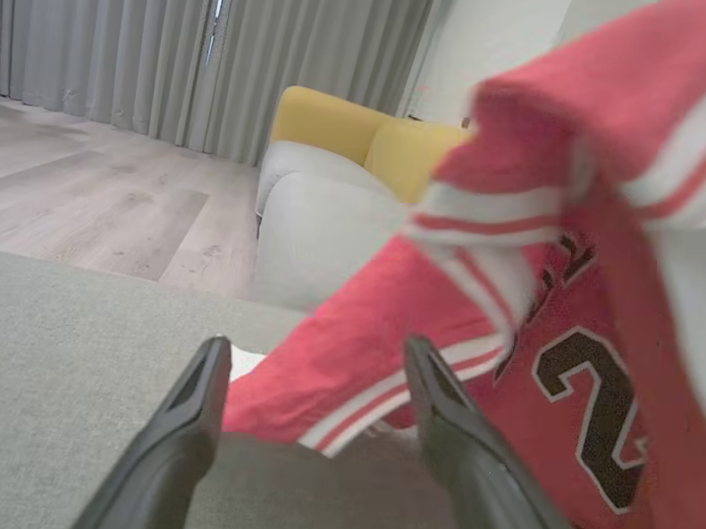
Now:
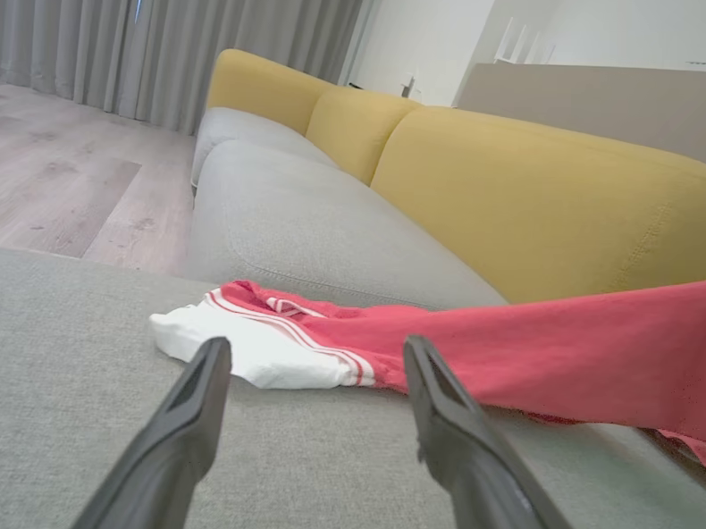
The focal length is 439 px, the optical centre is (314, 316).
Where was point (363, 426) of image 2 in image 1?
hidden
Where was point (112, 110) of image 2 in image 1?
[182, 144]
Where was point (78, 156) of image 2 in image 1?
[153, 187]
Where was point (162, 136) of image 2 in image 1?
[227, 168]
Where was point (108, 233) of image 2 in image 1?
[180, 259]
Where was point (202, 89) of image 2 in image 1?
[265, 123]
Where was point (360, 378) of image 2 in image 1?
hidden
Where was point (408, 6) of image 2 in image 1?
[468, 40]
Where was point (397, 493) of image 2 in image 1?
hidden
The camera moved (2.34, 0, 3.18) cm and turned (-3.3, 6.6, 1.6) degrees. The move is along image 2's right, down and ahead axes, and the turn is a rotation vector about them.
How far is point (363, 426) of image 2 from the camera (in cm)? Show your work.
Match in image 1: hidden, so can't triangulate
Depth by eye ≈ 27.5 cm
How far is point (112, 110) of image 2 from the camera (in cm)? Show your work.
Match in image 1: (182, 144)
Lens distortion: small
With the camera's turn undone = (182, 144) rotated by (3.3, -6.6, -1.6) degrees = (115, 110)
Parallax in x = 115 - 112 = 3 px, too small to triangulate
Depth by eye ≈ 313.5 cm
